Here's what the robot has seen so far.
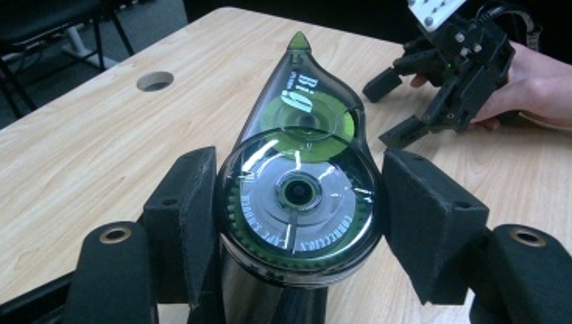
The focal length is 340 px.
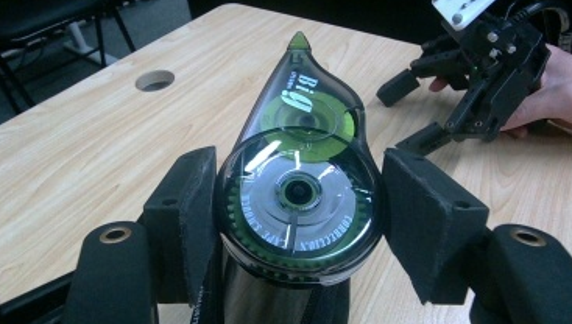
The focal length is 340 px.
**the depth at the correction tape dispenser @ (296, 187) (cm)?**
Depth: 9.4 centimetres.

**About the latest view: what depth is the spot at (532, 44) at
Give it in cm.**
The depth is 26.3 centimetres.

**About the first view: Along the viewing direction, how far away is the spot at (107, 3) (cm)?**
Its depth is about 129.2 centimetres.

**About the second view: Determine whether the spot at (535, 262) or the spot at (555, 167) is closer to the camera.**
That's the spot at (535, 262).

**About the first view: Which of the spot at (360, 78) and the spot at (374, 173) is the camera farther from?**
The spot at (360, 78).

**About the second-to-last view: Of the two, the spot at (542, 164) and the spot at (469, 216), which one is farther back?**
The spot at (542, 164) is the farther one.

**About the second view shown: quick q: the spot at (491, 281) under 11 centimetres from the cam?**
Yes

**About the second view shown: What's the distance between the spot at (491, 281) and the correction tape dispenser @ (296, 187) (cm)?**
I'd say 4.8 centimetres.

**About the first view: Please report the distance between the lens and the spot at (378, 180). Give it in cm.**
The spot at (378, 180) sits about 9.9 centimetres away.

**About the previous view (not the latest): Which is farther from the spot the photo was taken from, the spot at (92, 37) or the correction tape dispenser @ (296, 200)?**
The spot at (92, 37) is more distant.

